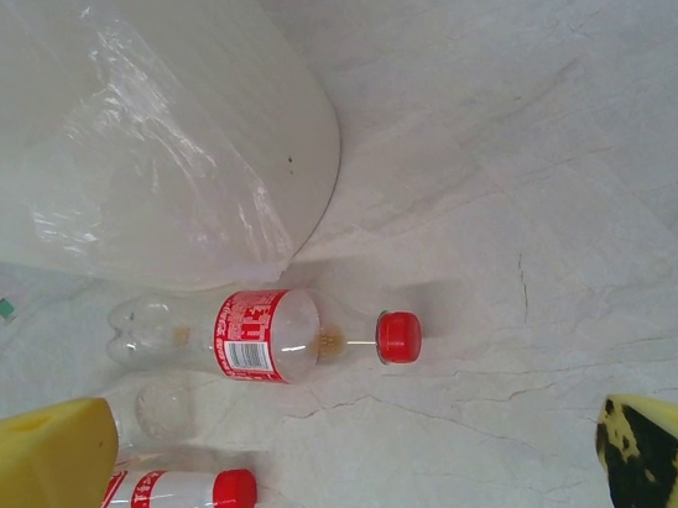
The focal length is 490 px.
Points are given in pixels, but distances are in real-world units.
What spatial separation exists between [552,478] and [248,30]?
0.300 m

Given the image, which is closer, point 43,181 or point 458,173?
point 43,181

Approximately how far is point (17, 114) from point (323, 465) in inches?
10.49

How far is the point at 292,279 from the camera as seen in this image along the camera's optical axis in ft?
1.239

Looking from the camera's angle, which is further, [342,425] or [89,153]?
[342,425]

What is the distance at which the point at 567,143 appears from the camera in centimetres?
30.8

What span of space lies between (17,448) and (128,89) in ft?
0.564

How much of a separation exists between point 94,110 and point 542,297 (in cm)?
25.6

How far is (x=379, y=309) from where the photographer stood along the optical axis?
338 millimetres

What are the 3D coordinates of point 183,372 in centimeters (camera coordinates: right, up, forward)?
(-12.2, -9.3, 38.5)

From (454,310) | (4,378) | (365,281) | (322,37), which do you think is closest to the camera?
(454,310)

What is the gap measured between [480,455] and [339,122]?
265mm

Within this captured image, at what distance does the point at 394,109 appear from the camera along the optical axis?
14.81 inches

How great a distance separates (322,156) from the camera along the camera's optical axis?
0.357 meters

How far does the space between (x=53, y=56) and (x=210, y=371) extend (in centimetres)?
22.5

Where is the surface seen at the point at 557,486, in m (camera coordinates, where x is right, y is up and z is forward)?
(0.118, -0.126, 0.262)

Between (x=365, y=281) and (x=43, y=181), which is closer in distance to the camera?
(x=43, y=181)

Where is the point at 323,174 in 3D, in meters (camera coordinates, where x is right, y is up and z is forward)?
(-0.011, 0.059, 0.362)

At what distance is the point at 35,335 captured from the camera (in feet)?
1.663

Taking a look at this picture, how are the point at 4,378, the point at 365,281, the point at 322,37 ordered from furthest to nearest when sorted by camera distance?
the point at 4,378 → the point at 322,37 → the point at 365,281

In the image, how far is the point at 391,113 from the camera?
377 millimetres

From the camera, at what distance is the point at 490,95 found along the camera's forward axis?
341 millimetres

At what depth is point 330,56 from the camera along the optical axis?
421 mm
